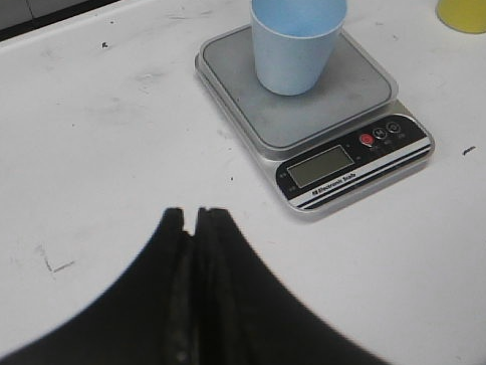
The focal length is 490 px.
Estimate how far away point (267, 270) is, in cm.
9.0
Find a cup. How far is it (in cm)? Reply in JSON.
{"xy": [297, 12], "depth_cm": 42.6}
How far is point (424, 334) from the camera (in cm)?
35.4
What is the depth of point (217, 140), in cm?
46.0
